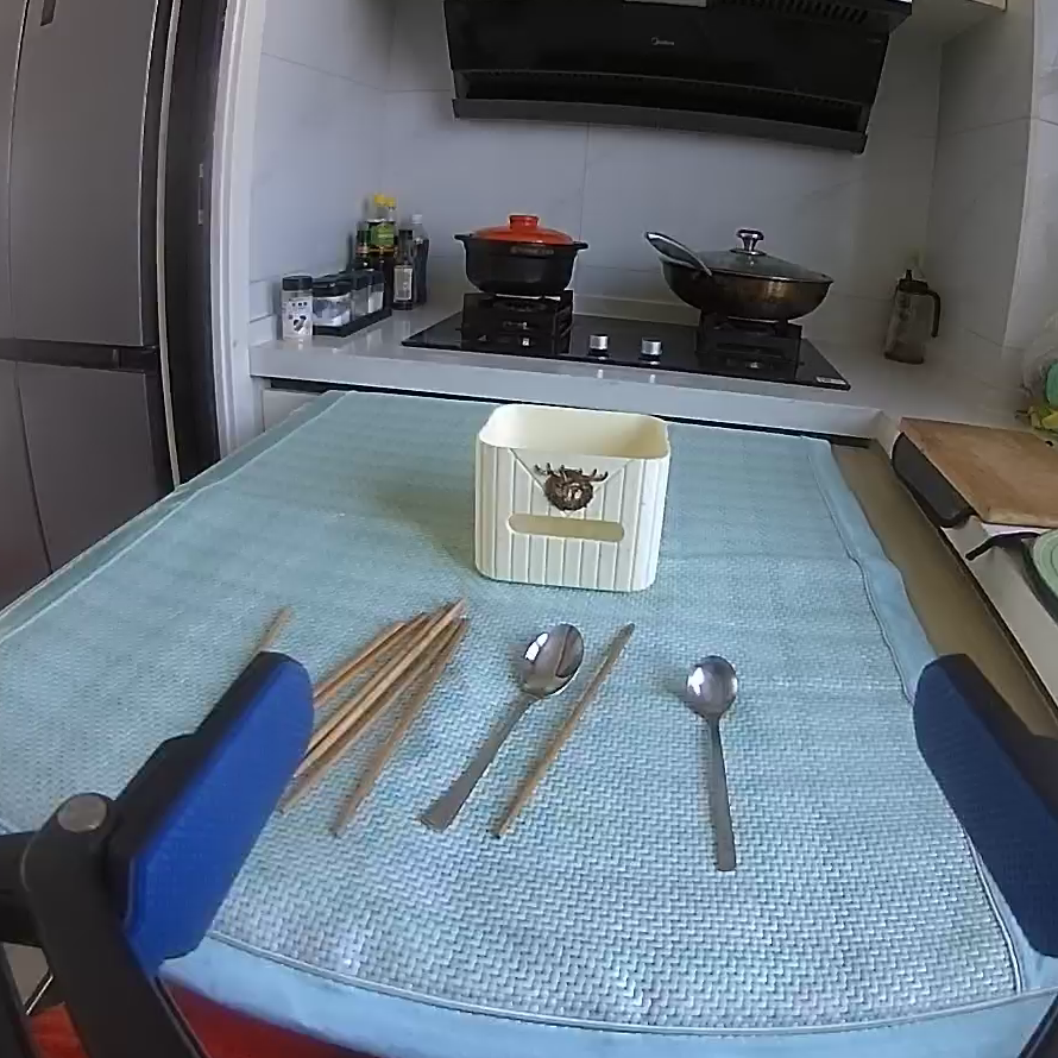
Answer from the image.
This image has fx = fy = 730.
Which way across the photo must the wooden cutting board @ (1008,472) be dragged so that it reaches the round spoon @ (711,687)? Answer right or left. left
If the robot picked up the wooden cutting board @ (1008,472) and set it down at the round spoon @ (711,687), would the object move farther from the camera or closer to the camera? closer
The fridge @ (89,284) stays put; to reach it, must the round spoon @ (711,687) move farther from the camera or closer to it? farther
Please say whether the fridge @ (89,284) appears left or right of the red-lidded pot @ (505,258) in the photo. left
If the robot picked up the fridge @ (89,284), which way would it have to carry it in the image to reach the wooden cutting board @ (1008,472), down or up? down
